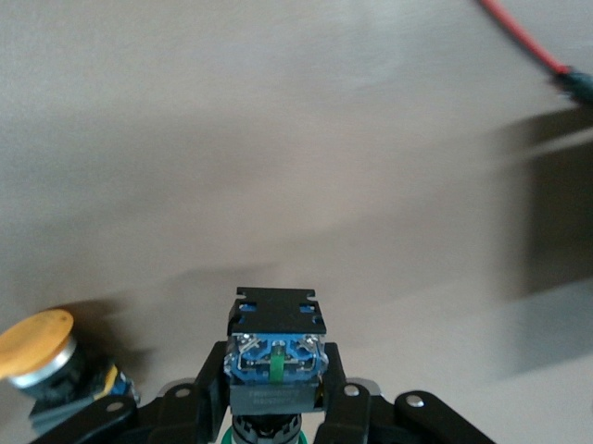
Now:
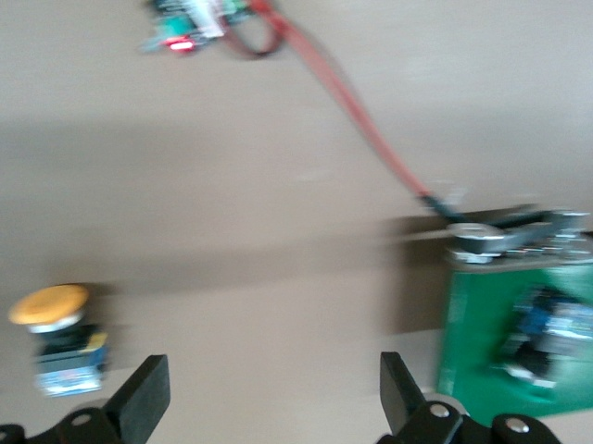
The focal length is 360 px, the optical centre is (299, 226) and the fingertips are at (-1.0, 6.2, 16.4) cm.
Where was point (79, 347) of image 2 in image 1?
[82, 395]
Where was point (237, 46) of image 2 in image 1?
out of view
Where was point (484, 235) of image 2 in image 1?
out of view
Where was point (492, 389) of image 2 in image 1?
out of view
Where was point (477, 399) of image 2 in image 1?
out of view
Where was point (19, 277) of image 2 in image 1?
out of view
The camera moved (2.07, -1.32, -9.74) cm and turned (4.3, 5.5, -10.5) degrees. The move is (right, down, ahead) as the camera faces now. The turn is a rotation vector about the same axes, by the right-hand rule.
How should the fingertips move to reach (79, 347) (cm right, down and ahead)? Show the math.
Match in image 1: (82, 395)
Lens distortion: small
With the camera's turn undone = (82, 395) rotated by (-4.3, -5.5, 10.5) degrees = (-11, 392)
Parallax in x = -11 - 79 = -90 px
Pixels from centre = -11 - 299 = -310 px
Depth = (focal length * move right - pixels from centre * move ahead) / parallax = (360 * 2.07 - (-310) * (-9.74)) / (-90) = (745.2 - 3019.4) / (-90) = -2274.2 / (-90) = 25.3 cm
Right of the camera ≈ -15.7 cm
Down from the camera ≈ 8.6 cm
From the fingertips = (right, down, depth) - fingertips = (-15.7, 8.6, 25.3) - (-1.0, 6.2, 16.4) = (-14.7, 2.4, 8.9) cm
Is that point where the fingertips would close? no
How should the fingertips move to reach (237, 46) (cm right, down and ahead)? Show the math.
Match in image 1: out of view, so can't triangulate
Depth ≈ 22.8 cm
Right of the camera = (x - centre x) * depth / focal length = (237 - 299) * 22.8 / 360 = -3.9 cm
Down from the camera = (y - centre y) * depth / focal length = (46 - 226) * 22.8 / 360 = -11.4 cm
From the fingertips = (right, down, depth) - fingertips = (-3.9, -11.4, 22.8) - (-1.0, 6.2, 16.4) = (-2.9, -17.6, 6.4) cm
Is that point where the fingertips would close? no
